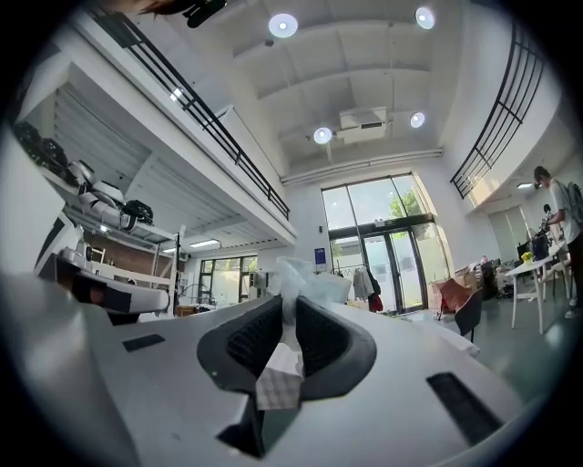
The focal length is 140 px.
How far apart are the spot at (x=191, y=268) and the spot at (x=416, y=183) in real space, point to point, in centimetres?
It comes to 1032.9 cm.

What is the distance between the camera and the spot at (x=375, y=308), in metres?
I'd estimate 2.936 m.

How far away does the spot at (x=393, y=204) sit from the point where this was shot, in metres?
Roughly 4.005 m.

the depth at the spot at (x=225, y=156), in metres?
1.810 m or so.

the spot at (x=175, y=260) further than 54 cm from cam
yep

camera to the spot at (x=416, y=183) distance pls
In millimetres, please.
About 3838 mm.

